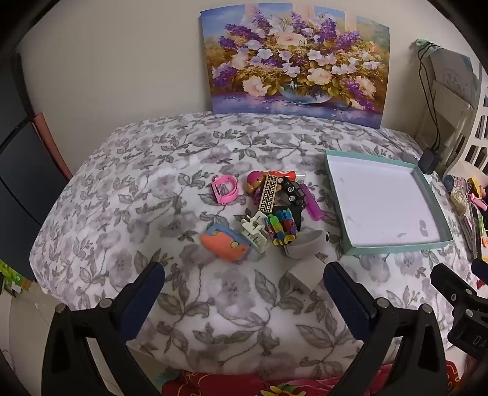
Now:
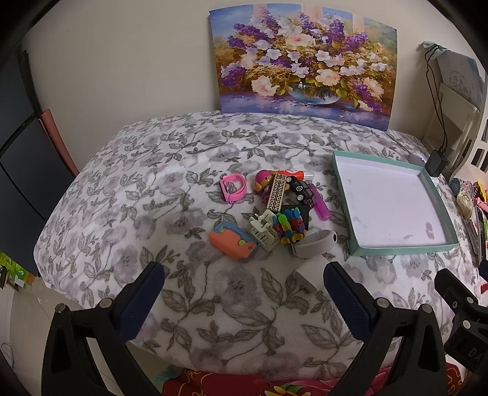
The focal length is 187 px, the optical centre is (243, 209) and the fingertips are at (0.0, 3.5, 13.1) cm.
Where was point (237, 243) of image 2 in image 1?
[230, 245]
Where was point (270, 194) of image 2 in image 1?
[261, 195]
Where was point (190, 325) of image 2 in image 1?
[186, 327]
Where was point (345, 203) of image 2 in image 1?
[337, 202]
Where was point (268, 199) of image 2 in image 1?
[259, 200]
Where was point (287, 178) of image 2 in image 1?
[279, 179]
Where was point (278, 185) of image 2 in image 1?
[270, 187]
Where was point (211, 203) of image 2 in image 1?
[203, 206]
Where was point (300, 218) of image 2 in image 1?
[292, 219]
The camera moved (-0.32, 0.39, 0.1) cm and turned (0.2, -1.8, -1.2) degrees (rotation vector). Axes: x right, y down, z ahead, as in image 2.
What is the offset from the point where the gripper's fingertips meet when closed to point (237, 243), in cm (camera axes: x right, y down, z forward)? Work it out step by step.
Same point in image 1: (230, 245)
Lens distortion: small
Without the rotation = (230, 245) rotated by (-0.2, 1.8, 1.2) degrees = (235, 245)
Disparity in x = 235 − 237 = -2 px, too small to triangulate
Depth ≈ 26.5 cm
Right of the camera = (x − centre x) × depth ÷ focal length = (237 − 243) × 26.5 ÷ 187 = -0.9 cm
Down from the camera = (y − centre y) × depth ÷ focal length = (243 − 209) × 26.5 ÷ 187 = 4.8 cm
From the fingertips = (right, down, depth) − fingertips = (-0.9, 4.8, 26.5) − (0.0, 3.5, 13.1) = (-0.9, 1.3, 13.4) cm
Would closing now pinch that exact spot? no
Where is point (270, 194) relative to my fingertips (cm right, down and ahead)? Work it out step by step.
Same point in image 1: (261, 195)
Lens distortion: small
Without the rotation = (261, 195) rotated by (-0.2, 1.8, 1.2) degrees = (267, 196)
Disparity in x = 267 − 270 = -3 px, too small to triangulate
Depth ≈ 28.8 cm
Right of the camera = (x − centre x) × depth ÷ focal length = (270 − 243) × 28.8 ÷ 187 = 4.2 cm
Down from the camera = (y − centre y) × depth ÷ focal length = (194 − 209) × 28.8 ÷ 187 = -2.3 cm
From the fingertips = (right, down, depth) − fingertips = (4.2, -2.3, 28.8) − (0.0, 3.5, 13.1) = (4.2, -5.8, 15.7) cm
Would closing now pinch that exact spot? no
